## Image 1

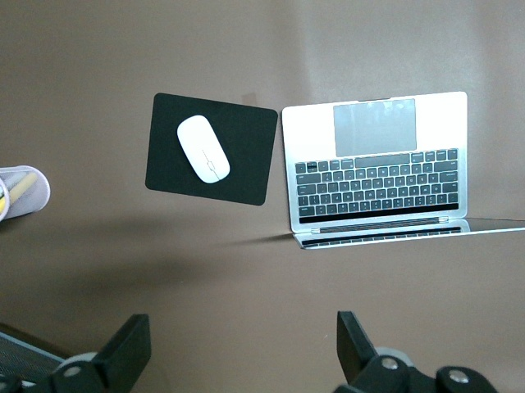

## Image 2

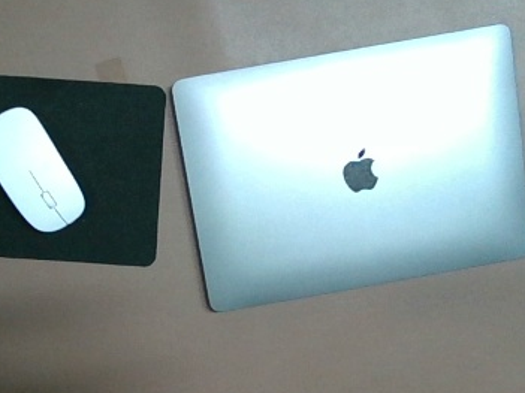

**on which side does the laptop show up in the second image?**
right

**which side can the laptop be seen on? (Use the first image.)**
right

